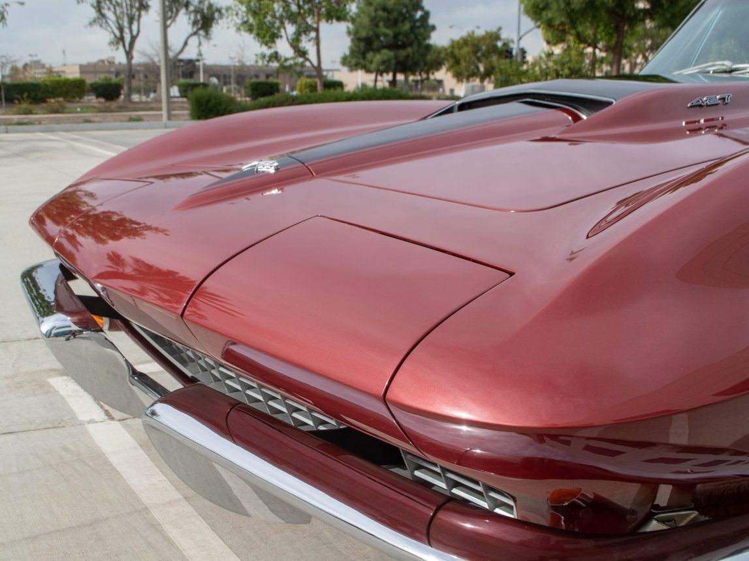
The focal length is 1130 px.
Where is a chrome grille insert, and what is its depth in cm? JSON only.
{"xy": [320, 423], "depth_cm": 176.5}
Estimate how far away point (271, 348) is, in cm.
167.3
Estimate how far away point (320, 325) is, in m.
1.657
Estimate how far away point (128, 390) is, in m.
2.061
